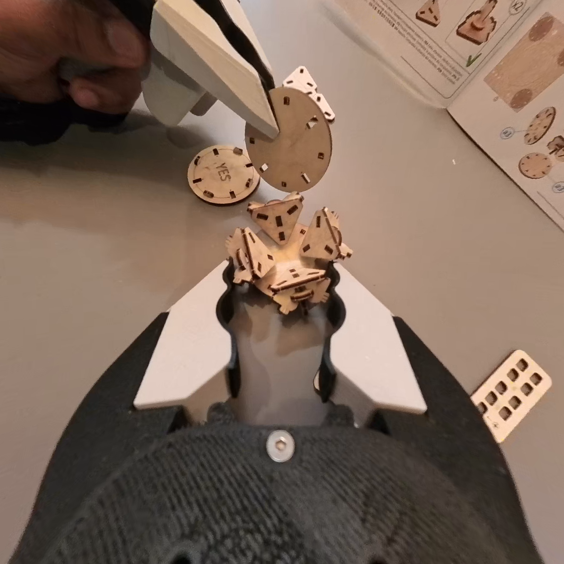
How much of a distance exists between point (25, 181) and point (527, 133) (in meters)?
0.363

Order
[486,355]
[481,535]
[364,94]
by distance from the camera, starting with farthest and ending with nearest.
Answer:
[364,94] > [486,355] > [481,535]

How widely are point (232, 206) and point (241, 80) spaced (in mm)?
75

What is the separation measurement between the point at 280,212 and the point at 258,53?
7.6 cm

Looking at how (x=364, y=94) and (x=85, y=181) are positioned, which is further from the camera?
(x=364, y=94)

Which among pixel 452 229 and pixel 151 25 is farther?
pixel 452 229

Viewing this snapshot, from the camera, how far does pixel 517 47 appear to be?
0.161 meters

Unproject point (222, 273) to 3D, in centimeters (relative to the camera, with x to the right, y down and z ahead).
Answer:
(-2.9, -0.4, 11.6)

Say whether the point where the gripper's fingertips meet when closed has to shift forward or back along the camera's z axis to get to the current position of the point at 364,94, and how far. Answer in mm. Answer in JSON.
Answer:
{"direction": "forward", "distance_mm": 53}

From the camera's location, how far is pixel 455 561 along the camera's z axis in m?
0.037

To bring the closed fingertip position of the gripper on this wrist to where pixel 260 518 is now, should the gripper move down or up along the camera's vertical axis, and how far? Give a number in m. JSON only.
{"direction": "down", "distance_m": 0.055}

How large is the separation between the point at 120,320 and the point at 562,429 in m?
0.268

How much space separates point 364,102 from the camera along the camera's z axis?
0.204 m

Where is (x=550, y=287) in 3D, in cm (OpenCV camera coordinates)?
(18.2, 0.4, 16.0)

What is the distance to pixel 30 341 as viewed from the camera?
0.140 m

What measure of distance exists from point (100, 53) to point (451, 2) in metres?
0.238

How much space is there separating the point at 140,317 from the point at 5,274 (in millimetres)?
93

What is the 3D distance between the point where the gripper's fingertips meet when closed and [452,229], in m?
0.127

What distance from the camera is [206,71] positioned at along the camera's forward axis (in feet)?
0.345

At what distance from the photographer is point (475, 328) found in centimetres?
15.1

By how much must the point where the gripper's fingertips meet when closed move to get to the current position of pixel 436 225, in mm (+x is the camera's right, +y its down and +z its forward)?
(112, -27, 19)

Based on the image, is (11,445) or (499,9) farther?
(499,9)

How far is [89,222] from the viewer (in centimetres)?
16.3

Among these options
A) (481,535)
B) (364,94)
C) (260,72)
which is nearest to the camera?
(481,535)

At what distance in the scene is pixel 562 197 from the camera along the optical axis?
6.60 inches

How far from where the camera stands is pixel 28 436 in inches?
4.98

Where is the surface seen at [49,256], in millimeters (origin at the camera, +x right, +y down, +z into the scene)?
(-153, -16, 155)
